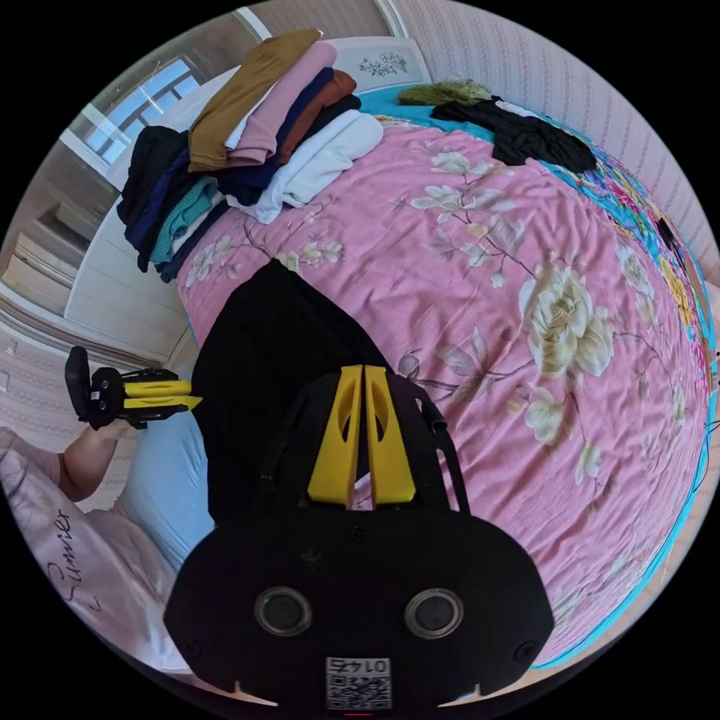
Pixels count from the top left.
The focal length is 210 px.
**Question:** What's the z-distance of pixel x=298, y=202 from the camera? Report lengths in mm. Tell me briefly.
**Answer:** 299mm, roughly.

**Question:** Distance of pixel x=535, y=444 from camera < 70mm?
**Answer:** no

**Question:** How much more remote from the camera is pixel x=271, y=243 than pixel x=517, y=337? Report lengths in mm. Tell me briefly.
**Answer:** It's 111mm farther away.

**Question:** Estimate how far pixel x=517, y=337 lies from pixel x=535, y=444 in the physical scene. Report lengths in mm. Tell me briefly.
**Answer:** Around 109mm, point to point.

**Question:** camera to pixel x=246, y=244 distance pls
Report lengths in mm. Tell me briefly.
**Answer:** That's 312mm.

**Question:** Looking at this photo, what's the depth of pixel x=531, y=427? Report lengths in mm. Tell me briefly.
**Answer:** 154mm, roughly.

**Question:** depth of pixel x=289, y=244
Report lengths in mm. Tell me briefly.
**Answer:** Its depth is about 278mm.

